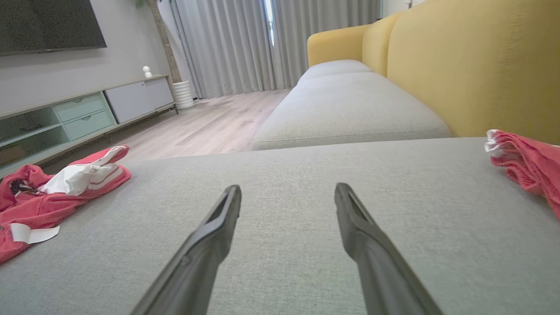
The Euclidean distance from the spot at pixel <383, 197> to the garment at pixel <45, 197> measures 47.8cm.
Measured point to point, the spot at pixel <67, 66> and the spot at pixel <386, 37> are 268.9cm apart.
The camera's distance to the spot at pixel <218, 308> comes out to 18.1cm.
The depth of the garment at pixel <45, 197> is 33.4cm.
